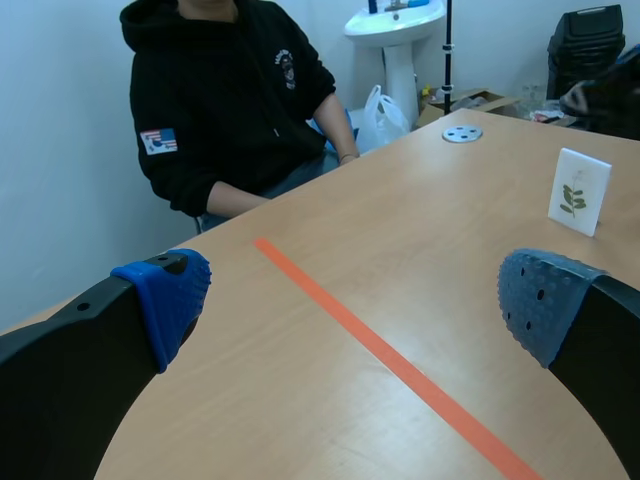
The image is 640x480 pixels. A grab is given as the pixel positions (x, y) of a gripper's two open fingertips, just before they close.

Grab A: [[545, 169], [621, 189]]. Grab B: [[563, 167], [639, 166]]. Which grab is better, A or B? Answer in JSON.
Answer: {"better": "A", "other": "finger_hits_object"}

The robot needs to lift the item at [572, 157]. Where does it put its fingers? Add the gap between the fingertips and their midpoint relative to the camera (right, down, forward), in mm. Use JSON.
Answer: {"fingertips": [[548, 170], [616, 188]], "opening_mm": 77, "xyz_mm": [306, -82, 462]}

